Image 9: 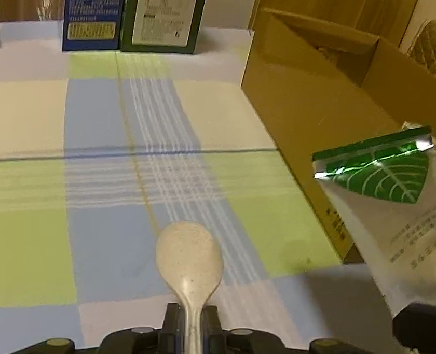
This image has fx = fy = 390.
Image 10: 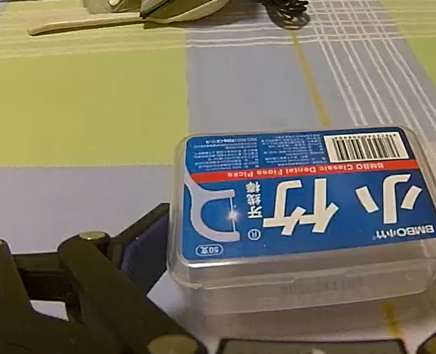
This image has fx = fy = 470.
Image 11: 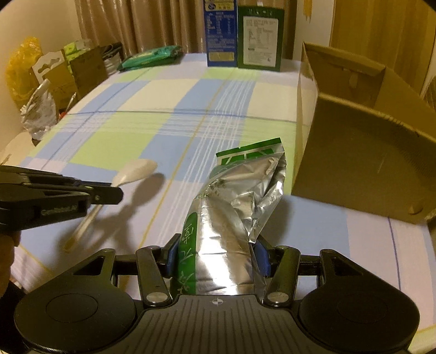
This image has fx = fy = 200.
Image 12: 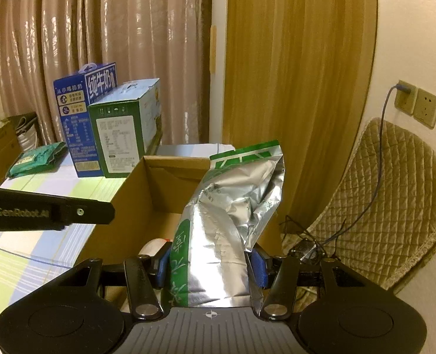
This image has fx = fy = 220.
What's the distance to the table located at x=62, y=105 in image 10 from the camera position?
252 mm
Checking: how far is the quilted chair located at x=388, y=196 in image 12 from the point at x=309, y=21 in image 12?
526 mm
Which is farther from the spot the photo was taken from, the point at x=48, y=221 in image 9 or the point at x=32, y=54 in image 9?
the point at x=32, y=54 in image 9
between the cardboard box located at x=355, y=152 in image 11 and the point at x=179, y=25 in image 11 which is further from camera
the point at x=179, y=25 in image 11
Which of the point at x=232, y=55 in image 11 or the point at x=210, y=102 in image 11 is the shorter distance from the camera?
the point at x=210, y=102 in image 11
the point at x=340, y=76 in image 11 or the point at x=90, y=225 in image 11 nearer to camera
the point at x=90, y=225 in image 11
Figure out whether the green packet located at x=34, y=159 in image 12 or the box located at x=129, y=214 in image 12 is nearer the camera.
the box
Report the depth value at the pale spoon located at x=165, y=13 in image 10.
297 mm
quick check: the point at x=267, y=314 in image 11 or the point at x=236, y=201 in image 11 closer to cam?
the point at x=267, y=314 in image 11
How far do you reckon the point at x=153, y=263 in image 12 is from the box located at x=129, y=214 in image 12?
245 mm
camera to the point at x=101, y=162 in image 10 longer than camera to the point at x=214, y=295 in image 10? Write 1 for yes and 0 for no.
1
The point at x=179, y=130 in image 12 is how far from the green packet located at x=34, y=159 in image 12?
1025 mm
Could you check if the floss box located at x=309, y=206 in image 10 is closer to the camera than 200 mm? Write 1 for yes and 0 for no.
1
